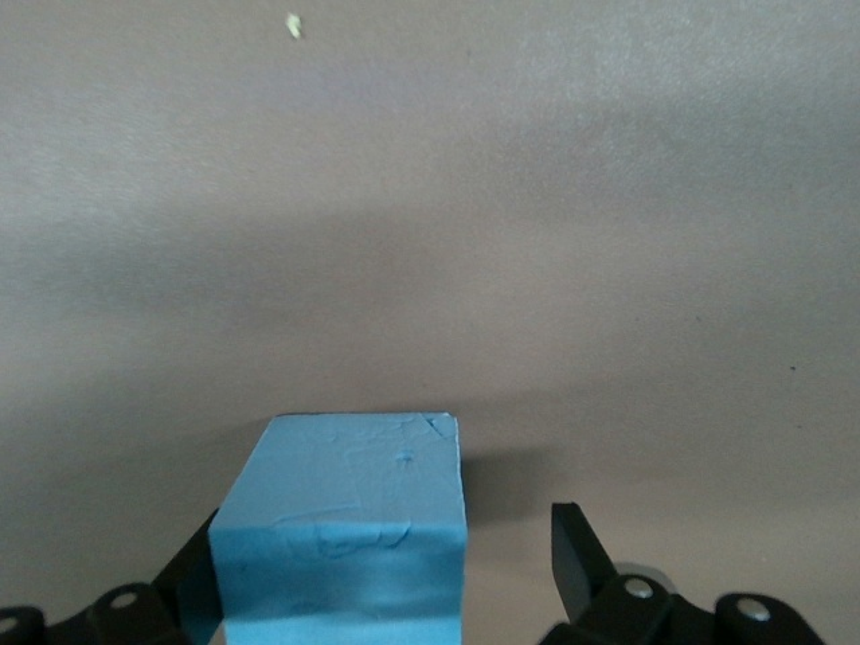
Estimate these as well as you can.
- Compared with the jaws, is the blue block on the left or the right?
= left
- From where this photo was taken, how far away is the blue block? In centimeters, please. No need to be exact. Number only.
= 12
